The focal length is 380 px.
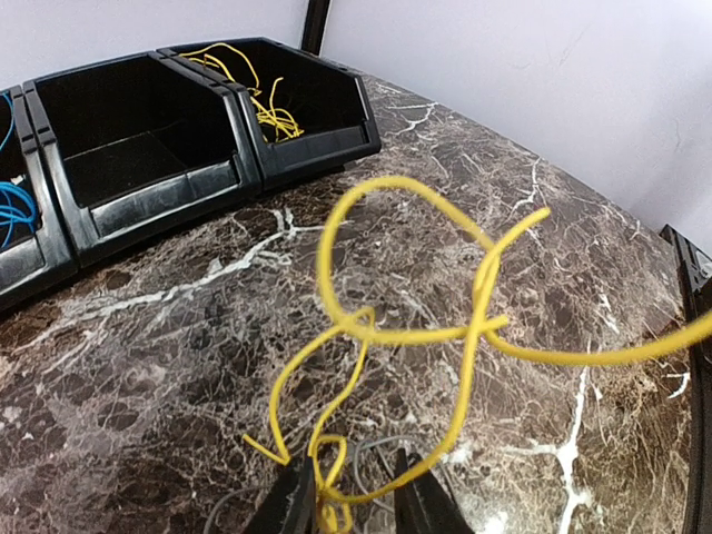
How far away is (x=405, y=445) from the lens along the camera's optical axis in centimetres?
16.1

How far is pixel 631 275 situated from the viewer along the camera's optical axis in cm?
31.0

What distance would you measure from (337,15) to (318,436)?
73.6cm

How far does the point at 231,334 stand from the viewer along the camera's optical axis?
186 mm

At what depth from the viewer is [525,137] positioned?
537 mm

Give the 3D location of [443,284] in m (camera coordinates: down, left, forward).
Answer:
(0.010, -0.063, 0.245)

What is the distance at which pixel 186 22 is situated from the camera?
0.456 m

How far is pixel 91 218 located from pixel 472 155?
38.4cm

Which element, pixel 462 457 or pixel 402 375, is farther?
pixel 402 375

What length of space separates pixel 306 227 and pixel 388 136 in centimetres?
19.4

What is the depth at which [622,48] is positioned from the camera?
1.239 feet

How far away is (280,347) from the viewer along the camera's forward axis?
0.614ft

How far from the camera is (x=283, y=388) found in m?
0.171

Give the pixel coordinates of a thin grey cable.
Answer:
(377, 442)

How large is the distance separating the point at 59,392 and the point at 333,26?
0.746 m

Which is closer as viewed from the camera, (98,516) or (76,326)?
(98,516)

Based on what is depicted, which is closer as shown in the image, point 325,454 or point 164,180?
point 325,454

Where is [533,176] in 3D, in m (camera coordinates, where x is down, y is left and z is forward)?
(-0.111, -0.226, 0.416)
